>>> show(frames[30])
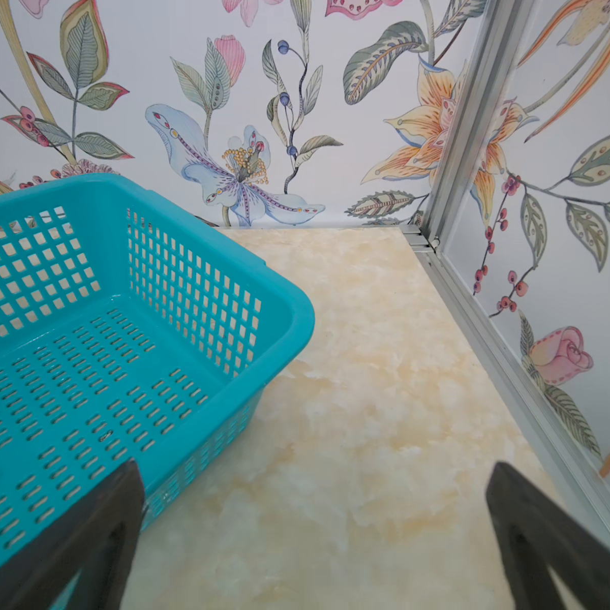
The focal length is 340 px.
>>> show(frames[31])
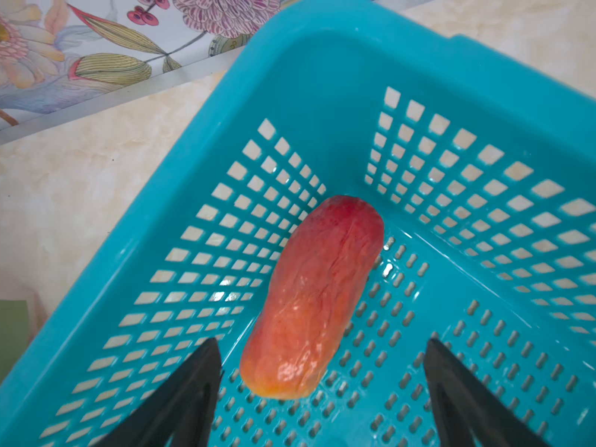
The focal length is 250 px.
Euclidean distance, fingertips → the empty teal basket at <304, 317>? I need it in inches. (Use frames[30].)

Roughly 4.2 inches.

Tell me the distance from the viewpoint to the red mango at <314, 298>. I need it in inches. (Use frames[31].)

Roughly 5.1 inches.

